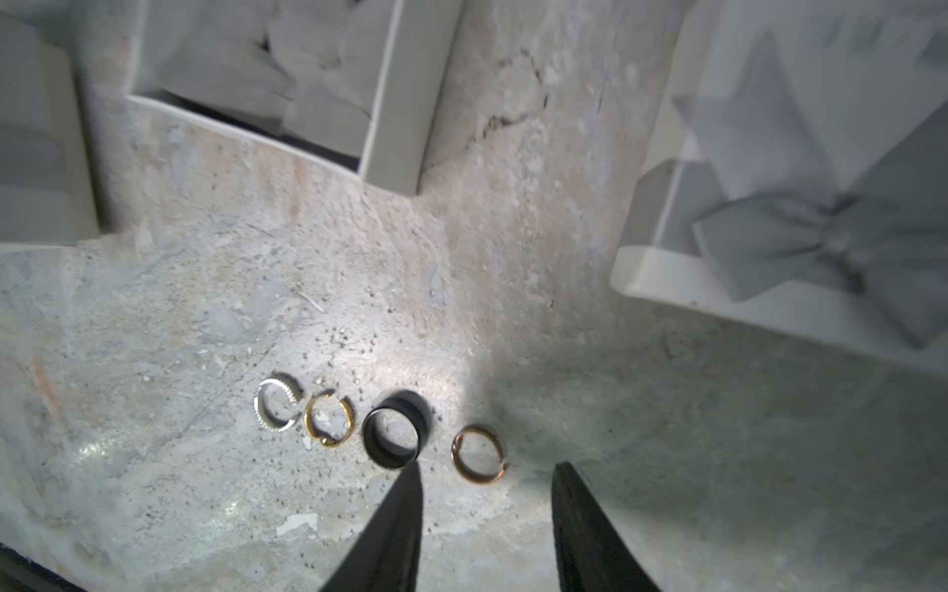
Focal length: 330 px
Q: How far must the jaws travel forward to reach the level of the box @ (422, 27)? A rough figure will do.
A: About 2 inches
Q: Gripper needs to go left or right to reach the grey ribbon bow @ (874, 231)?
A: Right
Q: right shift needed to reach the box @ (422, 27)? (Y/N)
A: N
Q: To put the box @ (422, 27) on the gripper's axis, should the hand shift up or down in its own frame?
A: Up
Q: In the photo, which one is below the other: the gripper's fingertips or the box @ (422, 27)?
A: The gripper's fingertips
